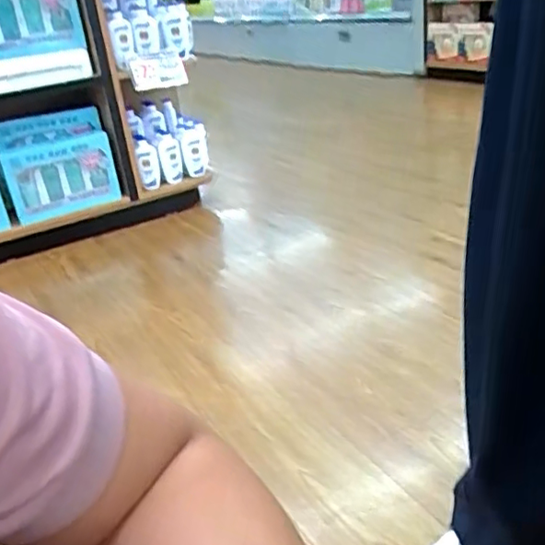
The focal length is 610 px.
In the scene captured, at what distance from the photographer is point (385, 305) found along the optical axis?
1278 millimetres

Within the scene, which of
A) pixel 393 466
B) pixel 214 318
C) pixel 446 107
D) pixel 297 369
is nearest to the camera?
pixel 393 466

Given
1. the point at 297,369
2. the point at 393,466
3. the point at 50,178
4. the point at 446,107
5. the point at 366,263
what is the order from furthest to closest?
1. the point at 446,107
2. the point at 50,178
3. the point at 366,263
4. the point at 297,369
5. the point at 393,466

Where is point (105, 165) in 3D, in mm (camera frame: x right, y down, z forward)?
(-491, -314, 1806)

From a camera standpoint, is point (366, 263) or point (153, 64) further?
point (153, 64)

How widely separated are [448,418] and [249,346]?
16.61 inches

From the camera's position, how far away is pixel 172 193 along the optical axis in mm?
1925

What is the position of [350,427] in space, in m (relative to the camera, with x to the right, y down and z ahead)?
(0.121, 0.241, 0.929)

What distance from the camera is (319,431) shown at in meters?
0.938

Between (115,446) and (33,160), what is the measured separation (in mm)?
1596

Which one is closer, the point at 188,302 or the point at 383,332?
the point at 383,332

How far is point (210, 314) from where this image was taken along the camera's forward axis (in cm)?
130.9

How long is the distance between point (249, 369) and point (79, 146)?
98.4 cm

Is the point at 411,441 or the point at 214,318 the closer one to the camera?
the point at 411,441

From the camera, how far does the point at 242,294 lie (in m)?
1.392

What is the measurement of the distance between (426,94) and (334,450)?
89.01 inches

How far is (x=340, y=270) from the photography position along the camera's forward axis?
1.439 metres

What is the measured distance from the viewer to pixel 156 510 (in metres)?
0.276

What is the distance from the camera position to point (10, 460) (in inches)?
8.99

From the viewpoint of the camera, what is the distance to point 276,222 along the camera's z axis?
70.29 inches

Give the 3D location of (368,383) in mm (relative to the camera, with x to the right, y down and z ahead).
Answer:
(161, 185, 1001)

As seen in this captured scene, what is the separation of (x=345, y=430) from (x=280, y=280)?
563mm

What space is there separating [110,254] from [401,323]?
901 millimetres
